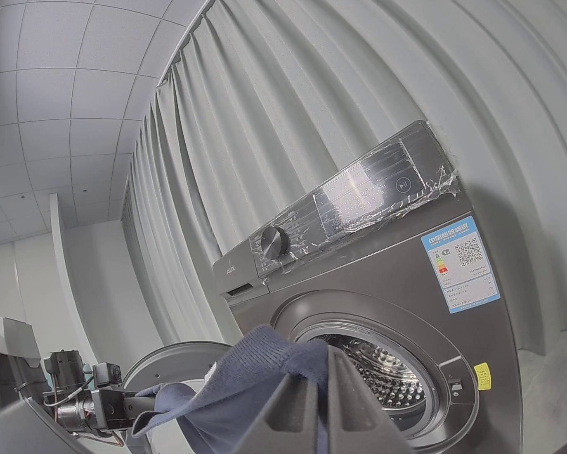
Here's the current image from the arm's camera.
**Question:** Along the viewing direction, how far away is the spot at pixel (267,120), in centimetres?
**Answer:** 109.0

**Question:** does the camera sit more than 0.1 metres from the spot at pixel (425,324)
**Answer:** yep

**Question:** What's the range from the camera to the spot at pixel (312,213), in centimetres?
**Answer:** 32.8

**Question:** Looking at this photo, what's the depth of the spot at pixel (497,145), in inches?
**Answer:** 17.6

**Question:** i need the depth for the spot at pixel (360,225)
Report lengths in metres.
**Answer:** 0.267

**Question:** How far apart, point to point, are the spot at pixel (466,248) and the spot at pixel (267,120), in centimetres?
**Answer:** 111.9

